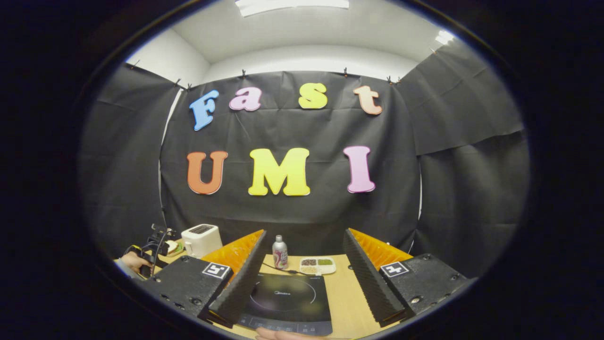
[request] Not the pixel distance, the real one: how far is the point at (x=393, y=88) from the point at (x=281, y=132)?
A. 1.023 meters
B. 0.500 meters
C. 2.093 meters
D. 4.280 meters
[reply] A
[request] How far away does the point at (x=393, y=88) sit from the point where this was shot?
A. 0.479 meters
B. 0.895 meters
[reply] B
[request] How far from the camera would you say the point at (x=290, y=132) is?
A. 0.913 meters
B. 1.515 meters
C. 2.513 meters
D. 0.550 meters
[reply] A
[request] From this vantage point, how far off is the point at (x=386, y=211)?
A. 1.534 meters
B. 0.811 meters
[reply] B
[request] From the point at (x=406, y=162), how far is the point at (x=225, y=139)?
A. 0.738 meters
B. 0.452 meters
C. 1.203 meters
D. 1.962 meters
[reply] C
[request] If I'm looking through this camera, how far away is the point at (x=225, y=139)?
A. 1.579 meters
B. 0.896 meters
[reply] B
